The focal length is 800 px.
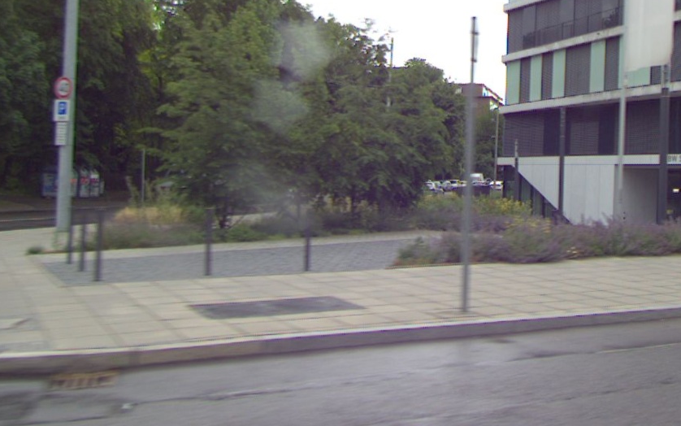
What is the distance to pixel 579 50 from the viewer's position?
160ft

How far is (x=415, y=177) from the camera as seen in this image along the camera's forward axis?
2789 centimetres

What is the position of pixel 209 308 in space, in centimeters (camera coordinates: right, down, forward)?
(-144, 101, 911)

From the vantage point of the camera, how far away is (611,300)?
9.75 m

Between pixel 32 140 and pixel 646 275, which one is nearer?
pixel 646 275

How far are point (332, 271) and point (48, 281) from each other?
4.03 meters

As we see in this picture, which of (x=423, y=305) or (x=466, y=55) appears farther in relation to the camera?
(x=423, y=305)

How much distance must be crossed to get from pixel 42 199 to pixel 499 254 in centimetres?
3199

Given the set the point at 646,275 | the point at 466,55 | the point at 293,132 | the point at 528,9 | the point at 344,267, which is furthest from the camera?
the point at 528,9

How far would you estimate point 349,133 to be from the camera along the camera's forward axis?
21083mm

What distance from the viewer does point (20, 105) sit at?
38.4 m

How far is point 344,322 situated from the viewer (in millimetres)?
8318

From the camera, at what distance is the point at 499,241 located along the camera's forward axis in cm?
1338

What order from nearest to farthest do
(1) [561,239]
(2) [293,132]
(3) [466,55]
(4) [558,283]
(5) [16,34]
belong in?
(3) [466,55]
(4) [558,283]
(1) [561,239]
(2) [293,132]
(5) [16,34]

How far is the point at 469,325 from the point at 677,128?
3854cm

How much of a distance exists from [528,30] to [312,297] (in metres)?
48.3

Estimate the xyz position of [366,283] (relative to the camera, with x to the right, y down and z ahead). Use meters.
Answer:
(0.37, 0.92, 11.04)

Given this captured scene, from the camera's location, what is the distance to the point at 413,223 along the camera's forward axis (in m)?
24.2

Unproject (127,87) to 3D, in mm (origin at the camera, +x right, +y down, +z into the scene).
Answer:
(-12624, -7305, 48838)

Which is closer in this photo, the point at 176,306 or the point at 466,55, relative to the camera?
the point at 466,55

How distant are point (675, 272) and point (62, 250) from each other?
11.6m

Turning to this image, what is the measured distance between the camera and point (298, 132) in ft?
68.4

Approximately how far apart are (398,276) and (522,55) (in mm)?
46189
